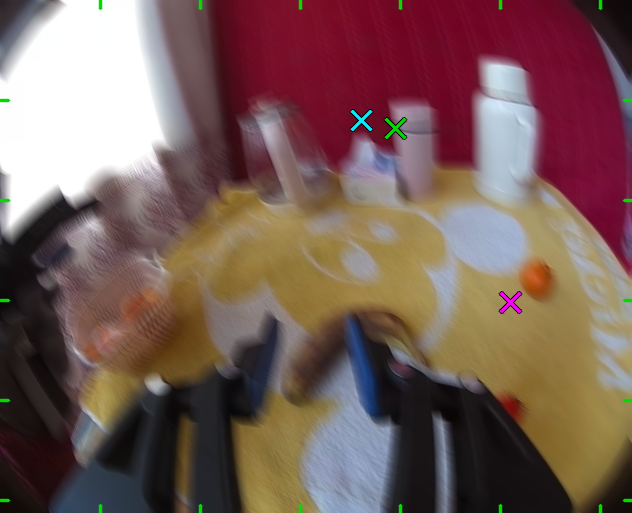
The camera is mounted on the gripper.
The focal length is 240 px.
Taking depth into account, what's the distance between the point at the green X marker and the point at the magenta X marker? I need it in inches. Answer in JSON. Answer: {"answer_in": 11.5}
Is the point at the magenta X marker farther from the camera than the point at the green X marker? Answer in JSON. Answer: {"answer": false}
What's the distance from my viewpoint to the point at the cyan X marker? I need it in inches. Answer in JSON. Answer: {"answer_in": 26.5}
